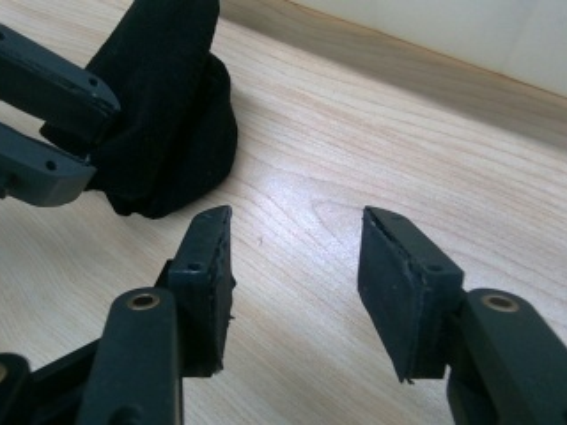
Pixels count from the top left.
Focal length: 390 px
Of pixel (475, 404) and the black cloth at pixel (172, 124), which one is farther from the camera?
the black cloth at pixel (172, 124)
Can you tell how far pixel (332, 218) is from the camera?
6.2 inches
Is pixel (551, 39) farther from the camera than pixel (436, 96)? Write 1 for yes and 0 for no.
0
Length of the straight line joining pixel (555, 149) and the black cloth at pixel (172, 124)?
5.8 inches
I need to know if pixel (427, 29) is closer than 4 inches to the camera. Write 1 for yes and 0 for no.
0
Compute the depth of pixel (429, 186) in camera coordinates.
6.0 inches
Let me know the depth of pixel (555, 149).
5.9 inches
